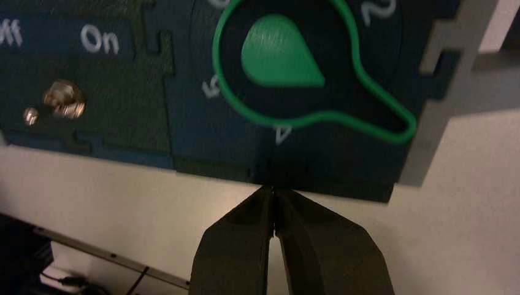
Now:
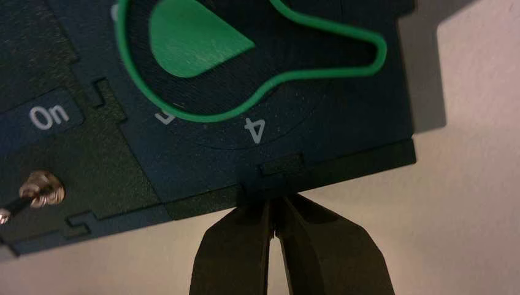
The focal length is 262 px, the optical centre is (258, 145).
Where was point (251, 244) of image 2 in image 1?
on the gripper
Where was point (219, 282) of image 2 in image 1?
on the gripper
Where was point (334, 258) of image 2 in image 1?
on the gripper
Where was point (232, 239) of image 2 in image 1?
on the gripper
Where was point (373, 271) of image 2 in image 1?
on the gripper
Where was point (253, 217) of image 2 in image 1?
on the gripper
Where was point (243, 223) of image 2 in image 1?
on the gripper
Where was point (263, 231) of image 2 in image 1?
on the gripper
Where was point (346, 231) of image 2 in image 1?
on the gripper
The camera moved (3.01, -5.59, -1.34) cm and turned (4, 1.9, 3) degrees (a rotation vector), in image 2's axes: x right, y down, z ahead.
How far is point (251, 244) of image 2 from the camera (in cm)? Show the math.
Same point in image 1: it moves with the camera, so can't triangulate
Depth ≈ 7.6 cm
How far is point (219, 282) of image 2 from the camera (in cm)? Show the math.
Same point in image 1: it moves with the camera, so can't triangulate
Depth ≈ 6.9 cm
